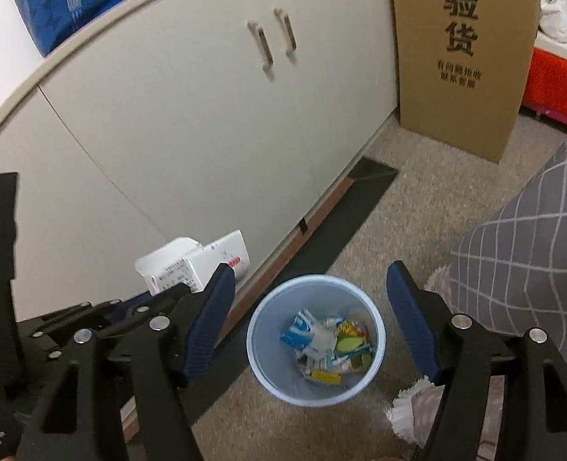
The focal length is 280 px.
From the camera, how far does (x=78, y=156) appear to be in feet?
1.04

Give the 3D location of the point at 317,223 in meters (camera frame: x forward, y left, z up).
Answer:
(0.899, -0.109, 0.023)

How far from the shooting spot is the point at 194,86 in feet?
1.31

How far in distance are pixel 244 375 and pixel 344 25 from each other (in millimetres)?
962

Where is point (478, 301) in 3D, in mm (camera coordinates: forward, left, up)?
(245, -206, -84)

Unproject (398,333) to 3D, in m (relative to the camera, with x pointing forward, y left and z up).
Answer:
(0.655, -0.287, -0.274)

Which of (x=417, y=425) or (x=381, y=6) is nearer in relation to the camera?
(x=417, y=425)

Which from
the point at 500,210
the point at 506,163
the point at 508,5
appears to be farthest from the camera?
the point at 506,163

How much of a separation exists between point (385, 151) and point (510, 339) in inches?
39.74

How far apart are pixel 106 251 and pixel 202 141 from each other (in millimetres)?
259

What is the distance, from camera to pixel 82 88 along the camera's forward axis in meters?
0.27

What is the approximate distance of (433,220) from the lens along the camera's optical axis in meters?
0.78

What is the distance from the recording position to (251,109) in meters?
0.51

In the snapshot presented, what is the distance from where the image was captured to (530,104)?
75.7 cm

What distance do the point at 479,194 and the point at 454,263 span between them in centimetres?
61.8

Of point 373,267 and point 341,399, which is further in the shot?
point 373,267

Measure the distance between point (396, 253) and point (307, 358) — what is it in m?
0.38

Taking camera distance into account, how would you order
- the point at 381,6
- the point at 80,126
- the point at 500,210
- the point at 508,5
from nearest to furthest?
the point at 500,210 < the point at 80,126 < the point at 508,5 < the point at 381,6

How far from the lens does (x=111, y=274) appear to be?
1.460 ft

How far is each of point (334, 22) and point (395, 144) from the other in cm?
56.6

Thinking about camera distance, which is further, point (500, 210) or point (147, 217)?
point (147, 217)

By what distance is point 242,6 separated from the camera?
36.7 centimetres

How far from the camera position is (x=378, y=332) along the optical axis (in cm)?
43.8
